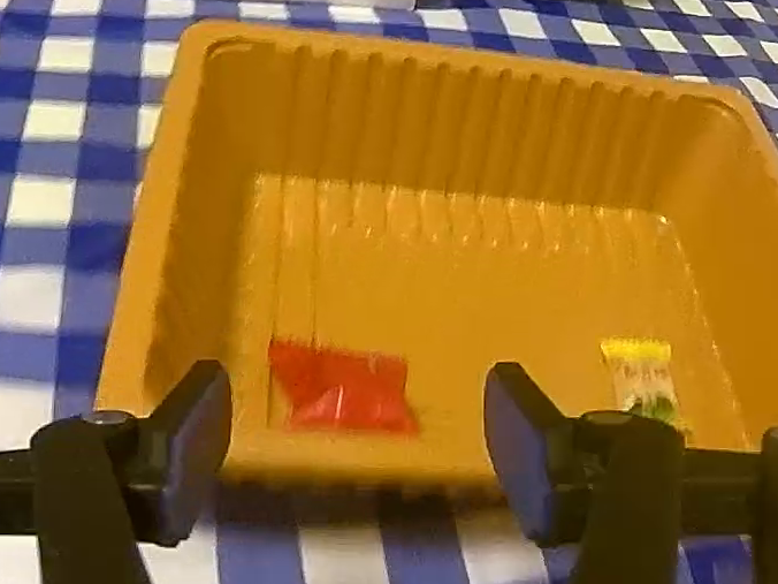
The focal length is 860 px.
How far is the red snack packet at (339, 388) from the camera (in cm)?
31.0
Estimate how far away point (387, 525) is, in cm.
27.3
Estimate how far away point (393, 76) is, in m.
0.378
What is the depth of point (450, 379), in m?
0.326
